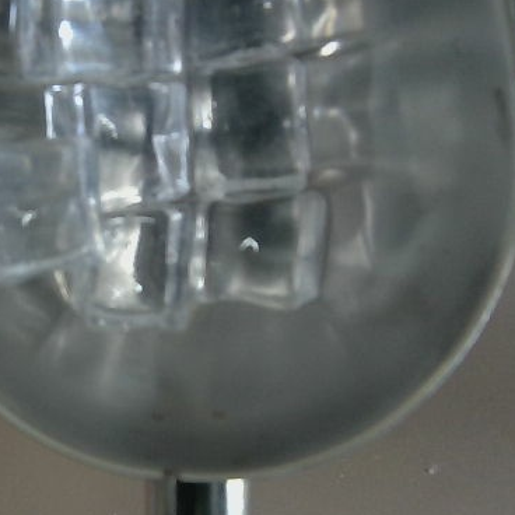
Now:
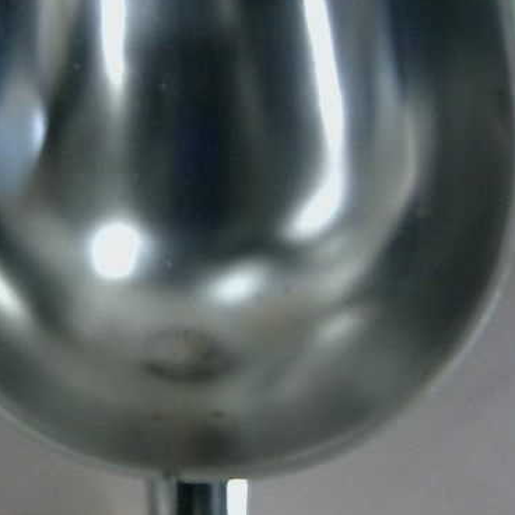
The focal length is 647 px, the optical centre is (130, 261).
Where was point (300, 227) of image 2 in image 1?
out of view
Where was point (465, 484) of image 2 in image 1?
out of view
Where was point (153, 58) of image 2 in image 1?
out of view
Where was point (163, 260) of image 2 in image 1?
out of view
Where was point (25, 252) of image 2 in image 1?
out of view
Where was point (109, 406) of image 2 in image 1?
moved
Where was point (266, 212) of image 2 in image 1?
out of view
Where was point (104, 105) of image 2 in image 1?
out of view
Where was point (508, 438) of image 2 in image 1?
out of view
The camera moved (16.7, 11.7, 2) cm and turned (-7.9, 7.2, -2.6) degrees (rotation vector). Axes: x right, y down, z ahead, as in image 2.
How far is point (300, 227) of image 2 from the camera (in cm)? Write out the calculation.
Match in image 1: out of view, so can't triangulate
Estimated depth ≈ 14.9 cm
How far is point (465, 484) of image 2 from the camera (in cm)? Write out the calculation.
Match in image 1: out of view, so can't triangulate
Estimated depth ≈ 55.4 cm
